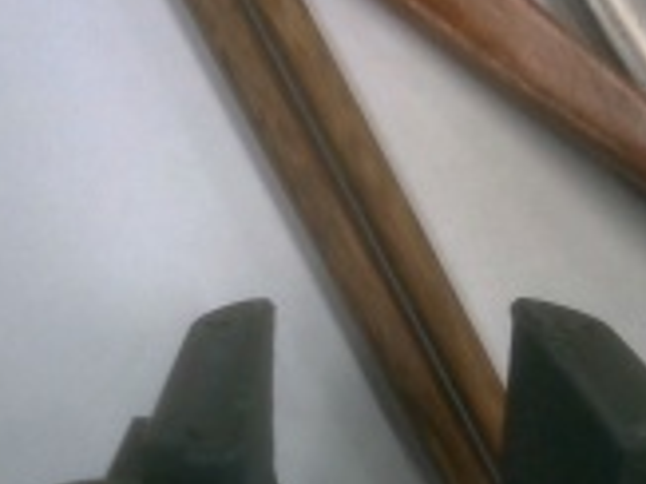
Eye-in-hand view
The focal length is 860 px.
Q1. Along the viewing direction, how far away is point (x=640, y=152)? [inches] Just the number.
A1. 5.0

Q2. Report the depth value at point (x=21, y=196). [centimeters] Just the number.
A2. 12.7

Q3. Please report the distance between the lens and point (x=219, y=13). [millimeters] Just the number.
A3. 134

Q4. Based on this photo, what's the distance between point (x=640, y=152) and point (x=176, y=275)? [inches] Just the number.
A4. 2.8

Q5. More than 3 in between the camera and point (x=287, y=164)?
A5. Yes

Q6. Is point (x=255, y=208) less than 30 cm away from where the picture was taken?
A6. Yes

